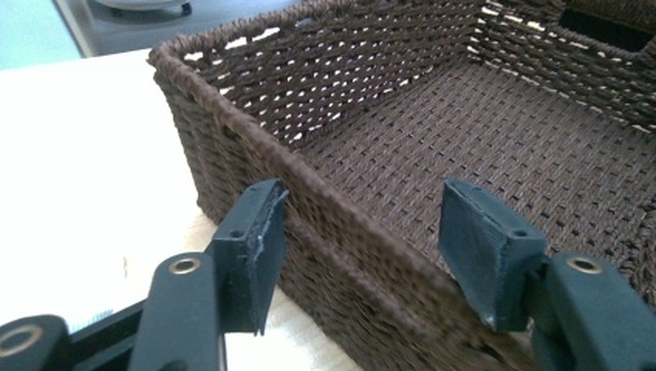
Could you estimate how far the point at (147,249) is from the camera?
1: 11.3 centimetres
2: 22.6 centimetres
2
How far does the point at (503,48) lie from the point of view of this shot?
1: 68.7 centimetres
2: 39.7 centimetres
2
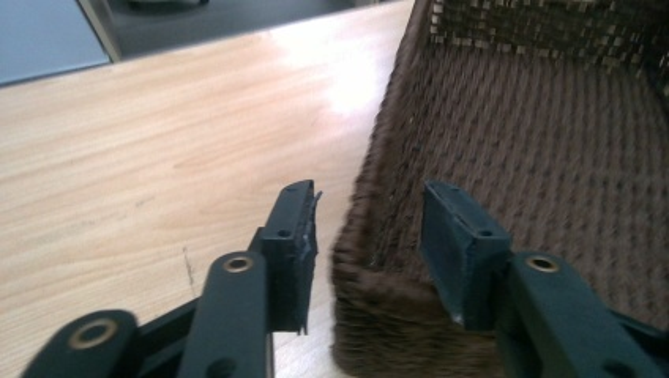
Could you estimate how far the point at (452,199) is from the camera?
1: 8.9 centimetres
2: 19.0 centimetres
1
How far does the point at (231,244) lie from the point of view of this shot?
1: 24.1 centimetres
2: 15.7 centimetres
1
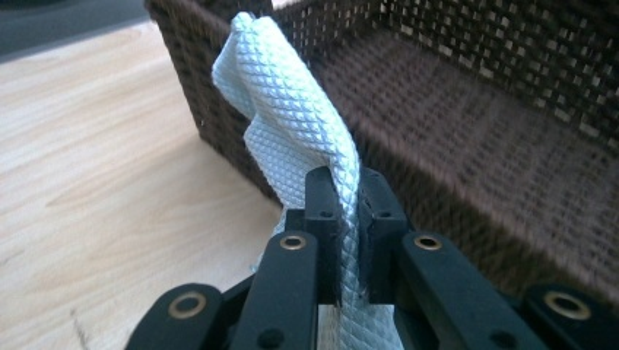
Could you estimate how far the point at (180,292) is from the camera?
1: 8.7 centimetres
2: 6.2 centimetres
2
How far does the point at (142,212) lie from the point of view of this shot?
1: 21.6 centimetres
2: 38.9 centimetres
1
